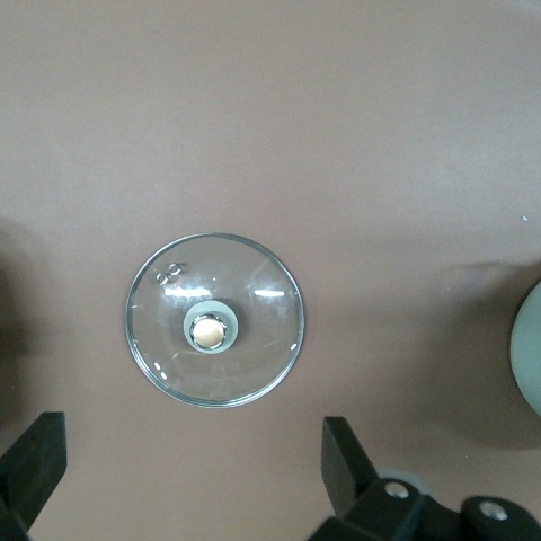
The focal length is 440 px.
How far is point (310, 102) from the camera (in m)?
0.553
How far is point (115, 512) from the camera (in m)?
0.637
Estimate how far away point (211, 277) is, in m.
0.587
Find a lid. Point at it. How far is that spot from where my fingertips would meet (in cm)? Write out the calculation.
Where the fingertips would meet: pixel (194, 440), depth ~ 16.4 cm
Lid: pixel (214, 309), depth ~ 56.2 cm
Forward = object depth - fingertip depth = 56.2 - 16.4 = 39.8 cm
Right of the fingertips ~ 0.1 cm
Down from the fingertips ~ -1.9 cm
Total distance = sqrt(forward**2 + right**2 + down**2) = sqrt(39.8**2 + 0.1**2 + (-1.9)**2) = 39.8 cm
